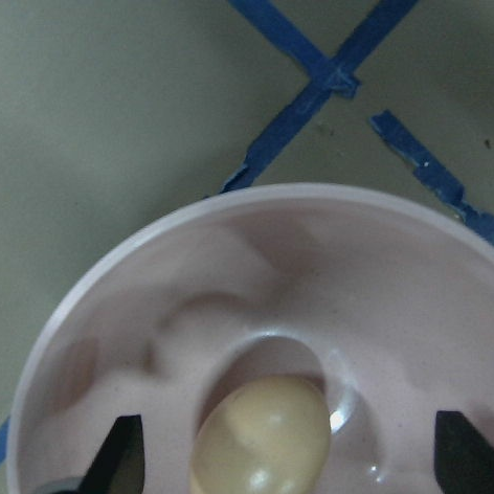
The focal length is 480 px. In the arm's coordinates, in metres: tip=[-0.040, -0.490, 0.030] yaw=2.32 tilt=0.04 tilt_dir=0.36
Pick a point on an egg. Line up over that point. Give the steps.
Egg: pixel (262, 444)
Going straight down, the gripper lands at: (285, 426)
Offset right in the picture ≈ -0.008 m
Offset up in the picture ≈ -0.005 m
Picture right, in the arm's axes = (cos(yaw), sin(yaw)) = (cos(2.32), sin(2.32)) = (-0.681, 0.732)
Picture up, in the arm's axes = (-sin(yaw), cos(yaw)) = (-0.732, -0.681)
Move = offset right × picture right + offset up × picture up = -0.008 × (-0.681, 0.732) + (-0.005) × (-0.732, -0.681) = (0.009, -0.002) m
Target = tip + move = (-0.040, -0.490) + (0.009, -0.002) = (-0.031, -0.492) m
Length of the move = √(0.009² + (-0.002)²) = 0.009 m
Lined up already (within 0.02 m)? 0.009 < 0.02, so yes
